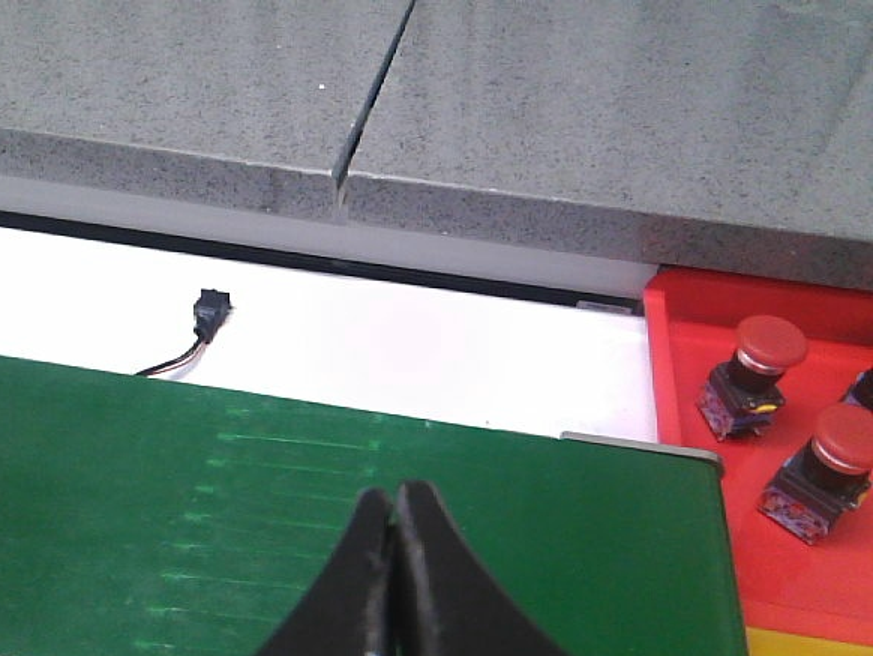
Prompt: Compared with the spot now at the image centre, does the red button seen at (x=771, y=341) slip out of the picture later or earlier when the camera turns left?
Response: earlier

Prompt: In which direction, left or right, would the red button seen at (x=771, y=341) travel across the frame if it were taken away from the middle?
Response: right

